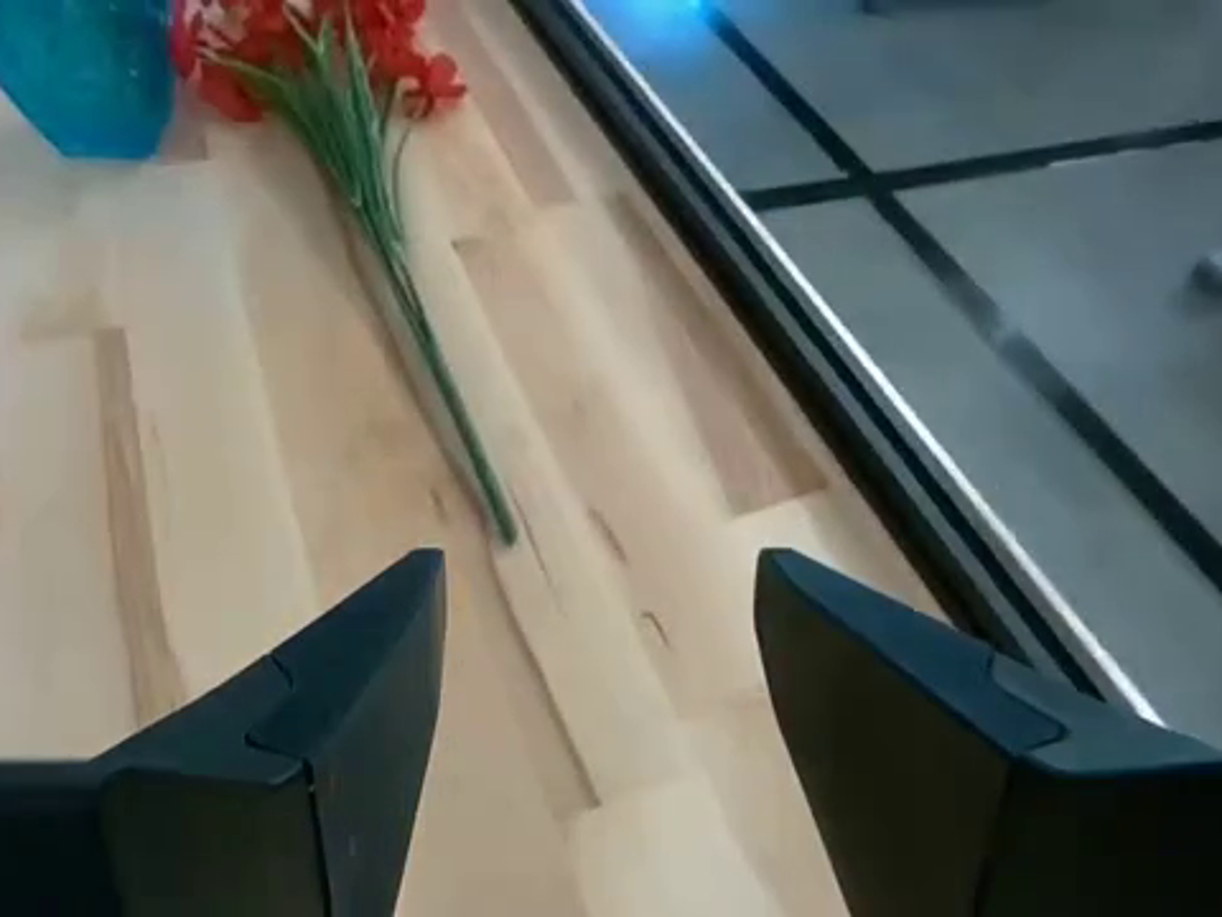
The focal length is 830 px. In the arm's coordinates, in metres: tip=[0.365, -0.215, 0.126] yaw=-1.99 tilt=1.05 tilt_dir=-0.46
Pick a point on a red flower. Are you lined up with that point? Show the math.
Red flower: pixel (324, 59)
Where the gripper would land if lowered vertically: (544, 851)
Offset right in the picture ≈ -0.105 m
Offset up in the picture ≈ 0.327 m
Picture right, in the arm's axes = (cos(yaw), sin(yaw)) = (cos(-1.99), sin(-1.99)) = (-0.407, -0.913)
Picture up, in the arm's axes = (-sin(yaw), cos(yaw)) = (0.913, -0.407)
Move = offset right · picture right + offset up · picture up = -0.105 · (-0.407, -0.913) + 0.327 · (0.913, -0.407) = (0.341, -0.037) m
Target = tip + move = (0.365, -0.215) + (0.341, -0.037) = (0.706, -0.252) m
Length of the move = √(0.341² + (-0.037)²) = 0.343 m
Lined up (within 0.02 m)? 0.343 ≥ 0.02, so no
